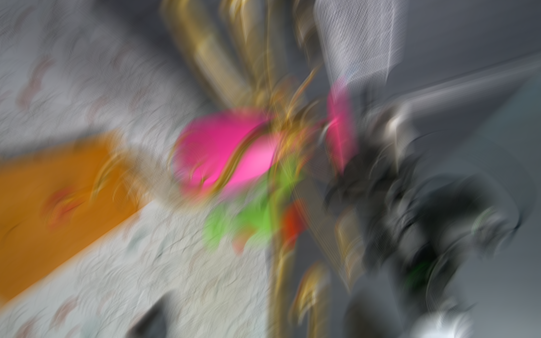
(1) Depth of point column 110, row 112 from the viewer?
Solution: I'd say 37.8 centimetres.
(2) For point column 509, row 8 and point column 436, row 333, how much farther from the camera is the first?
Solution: Roughly 23.7 centimetres farther from the camera.
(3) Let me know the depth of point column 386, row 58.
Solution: 45.8 centimetres.
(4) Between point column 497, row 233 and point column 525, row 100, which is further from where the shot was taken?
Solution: It would be point column 525, row 100.
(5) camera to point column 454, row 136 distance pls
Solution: 78.9 centimetres or so.
